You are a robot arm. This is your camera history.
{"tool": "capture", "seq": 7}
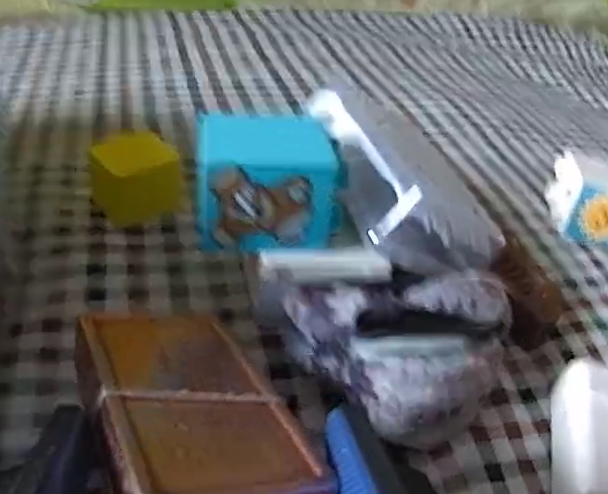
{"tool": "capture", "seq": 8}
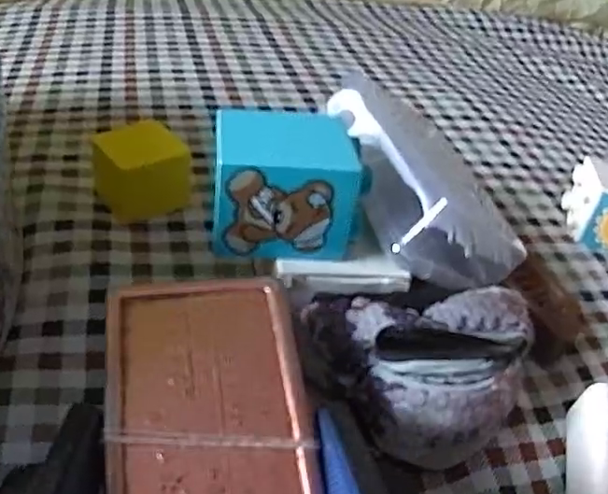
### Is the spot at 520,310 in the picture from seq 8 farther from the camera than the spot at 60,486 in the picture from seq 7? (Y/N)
Y

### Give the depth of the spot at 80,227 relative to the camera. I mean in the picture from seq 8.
About 194mm

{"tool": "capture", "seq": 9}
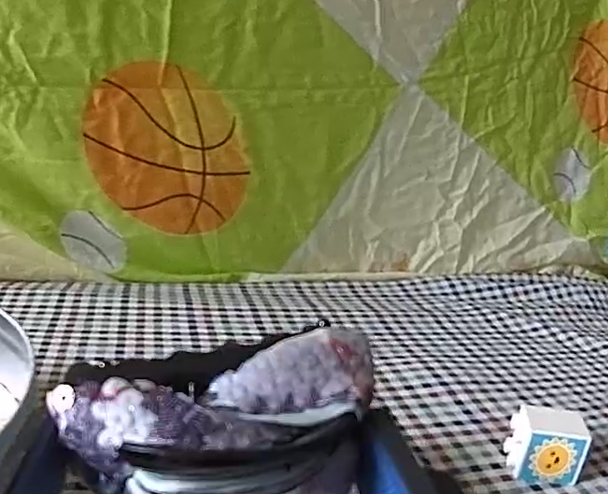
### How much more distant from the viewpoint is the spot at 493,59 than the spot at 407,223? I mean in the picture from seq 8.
About 281mm

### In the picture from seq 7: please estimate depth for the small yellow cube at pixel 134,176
About 203mm

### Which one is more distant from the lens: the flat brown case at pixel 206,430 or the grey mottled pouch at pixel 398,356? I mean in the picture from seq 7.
The grey mottled pouch

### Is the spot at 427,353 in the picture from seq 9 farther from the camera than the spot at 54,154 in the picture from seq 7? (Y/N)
Y

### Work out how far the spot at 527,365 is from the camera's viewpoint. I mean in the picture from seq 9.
About 435mm

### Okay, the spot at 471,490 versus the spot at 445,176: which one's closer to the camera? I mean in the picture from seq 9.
The spot at 471,490

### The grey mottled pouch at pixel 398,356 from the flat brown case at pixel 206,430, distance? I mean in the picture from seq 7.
About 54mm

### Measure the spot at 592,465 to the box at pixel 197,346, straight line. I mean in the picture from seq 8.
About 112mm

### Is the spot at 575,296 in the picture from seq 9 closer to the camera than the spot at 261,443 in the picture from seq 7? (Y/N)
N

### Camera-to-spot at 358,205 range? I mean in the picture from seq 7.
About 178mm

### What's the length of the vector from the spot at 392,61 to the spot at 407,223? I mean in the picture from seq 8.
About 260mm

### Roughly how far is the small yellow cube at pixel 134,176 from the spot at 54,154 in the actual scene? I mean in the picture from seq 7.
About 74mm

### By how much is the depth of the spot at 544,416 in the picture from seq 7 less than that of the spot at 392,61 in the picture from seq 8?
218mm

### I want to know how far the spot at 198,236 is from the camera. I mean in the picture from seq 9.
About 533mm

